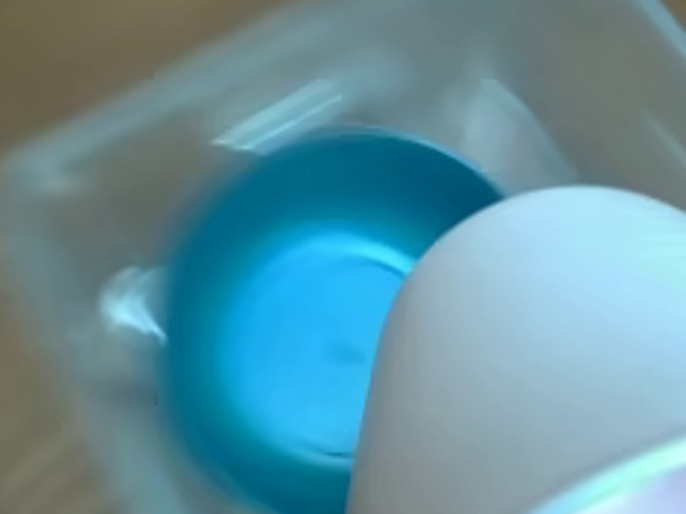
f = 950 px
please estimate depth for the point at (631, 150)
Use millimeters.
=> Approximately 515 mm
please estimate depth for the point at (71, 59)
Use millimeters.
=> Approximately 534 mm
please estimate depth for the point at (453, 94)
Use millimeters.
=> Approximately 525 mm
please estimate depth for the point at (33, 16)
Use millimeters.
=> Approximately 544 mm
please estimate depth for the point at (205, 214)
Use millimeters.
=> Approximately 400 mm
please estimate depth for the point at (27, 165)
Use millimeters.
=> Approximately 510 mm
